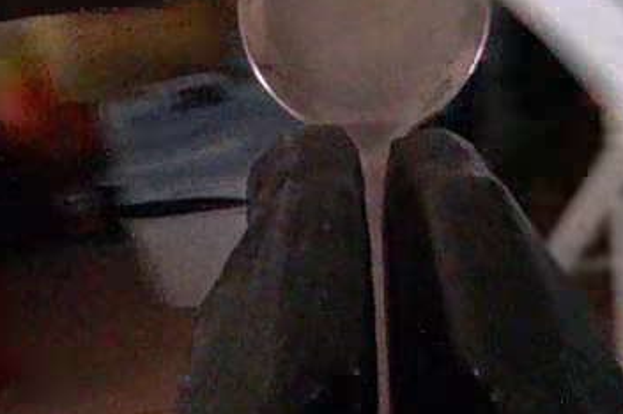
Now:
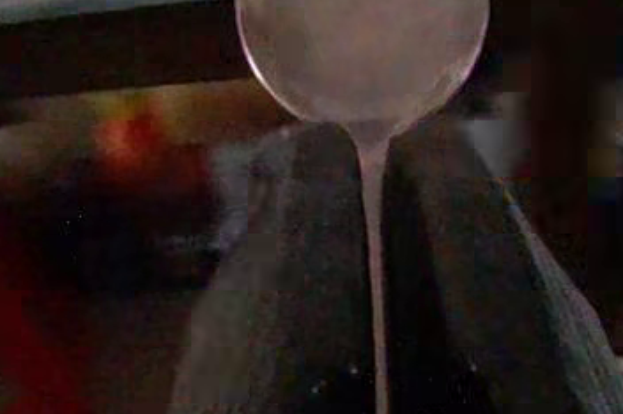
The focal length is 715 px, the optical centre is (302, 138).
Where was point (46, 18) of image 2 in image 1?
out of view
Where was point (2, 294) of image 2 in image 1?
out of view
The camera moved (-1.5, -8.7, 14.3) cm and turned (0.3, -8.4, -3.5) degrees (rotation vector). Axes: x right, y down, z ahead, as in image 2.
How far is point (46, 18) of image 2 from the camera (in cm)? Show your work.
Match in image 1: out of view, so can't triangulate
Depth ~ 52.5 cm
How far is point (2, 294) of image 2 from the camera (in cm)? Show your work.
Match in image 1: out of view, so can't triangulate
Depth ~ 90.9 cm
